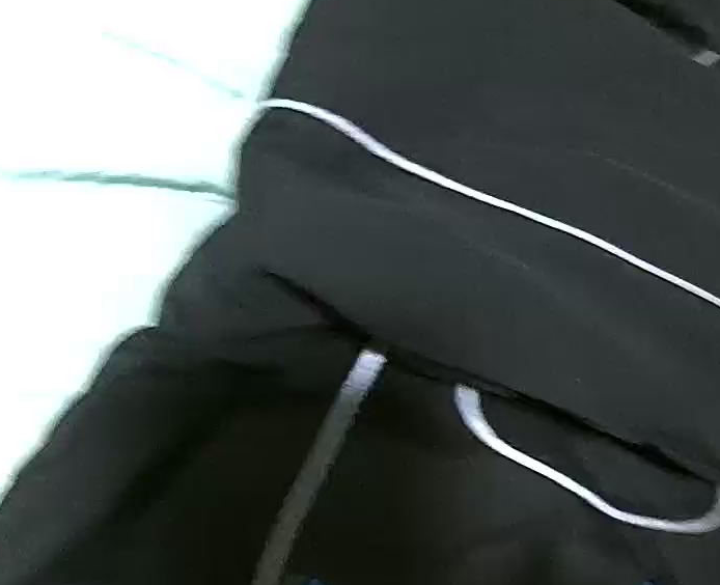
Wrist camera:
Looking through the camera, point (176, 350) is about 17.5 cm away.
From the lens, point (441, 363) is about 18.8 cm away.
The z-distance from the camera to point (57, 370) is 18.1 cm.
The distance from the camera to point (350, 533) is 16.4 cm.
